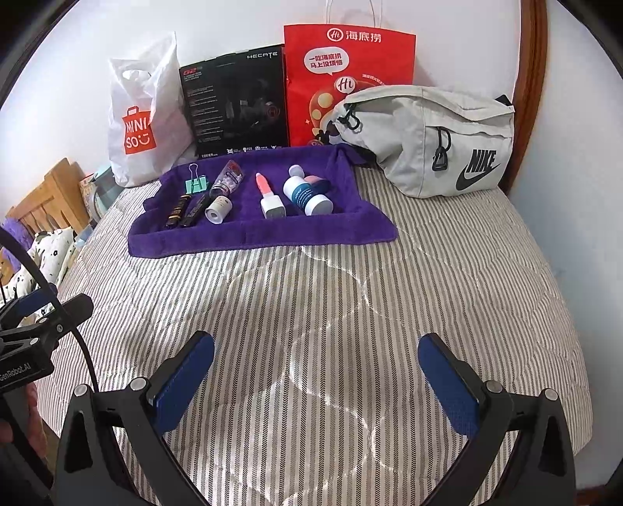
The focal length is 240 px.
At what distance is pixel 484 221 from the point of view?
32.4 cm

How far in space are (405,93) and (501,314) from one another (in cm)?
30.8

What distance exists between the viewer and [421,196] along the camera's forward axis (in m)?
0.35

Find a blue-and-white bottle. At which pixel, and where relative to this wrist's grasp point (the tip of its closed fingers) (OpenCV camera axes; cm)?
(306,195), offset (-1.4, -12.7, 17.0)

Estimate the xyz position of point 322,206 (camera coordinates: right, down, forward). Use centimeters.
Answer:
(0.8, -7.4, 29.5)

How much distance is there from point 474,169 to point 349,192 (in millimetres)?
225

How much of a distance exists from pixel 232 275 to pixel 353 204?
172mm

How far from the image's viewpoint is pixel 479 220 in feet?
1.07

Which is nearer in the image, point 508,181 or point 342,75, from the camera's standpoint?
point 342,75

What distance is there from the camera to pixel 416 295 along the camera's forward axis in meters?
0.25

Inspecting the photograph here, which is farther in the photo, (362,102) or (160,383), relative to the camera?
(362,102)

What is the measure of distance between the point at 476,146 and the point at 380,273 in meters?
0.28

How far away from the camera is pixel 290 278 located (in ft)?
0.87

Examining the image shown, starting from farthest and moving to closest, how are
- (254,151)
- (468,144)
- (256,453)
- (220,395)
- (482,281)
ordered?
(254,151) > (468,144) > (482,281) > (220,395) > (256,453)

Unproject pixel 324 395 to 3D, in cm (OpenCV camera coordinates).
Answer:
(0.7, 11.2, 18.5)

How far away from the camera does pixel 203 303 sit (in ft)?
0.81

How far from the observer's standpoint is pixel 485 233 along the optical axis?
310 millimetres

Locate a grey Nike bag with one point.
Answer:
[428, 136]

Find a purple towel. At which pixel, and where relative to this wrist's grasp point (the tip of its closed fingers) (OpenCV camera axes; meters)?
[257, 239], offset (-0.073, -0.067, 0.156)

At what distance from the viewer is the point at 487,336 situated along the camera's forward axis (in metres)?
0.21
